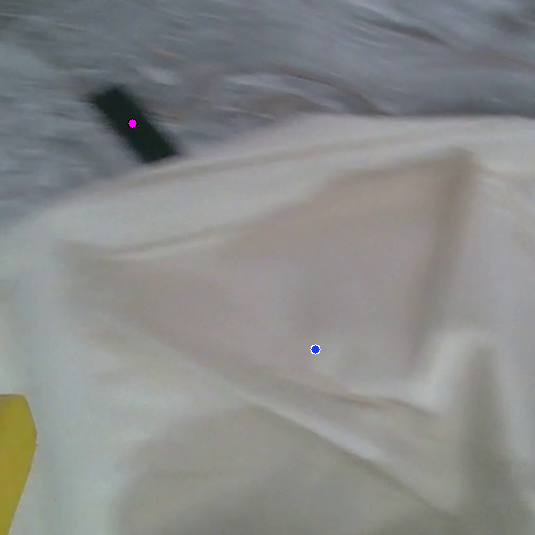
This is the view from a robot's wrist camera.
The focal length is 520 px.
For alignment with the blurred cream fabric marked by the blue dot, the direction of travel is right.
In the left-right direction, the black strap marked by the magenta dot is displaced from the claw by 10.2 cm to the left.
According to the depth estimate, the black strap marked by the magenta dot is 33.4 cm from the camera.
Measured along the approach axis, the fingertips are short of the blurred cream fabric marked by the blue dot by 12.5 cm.
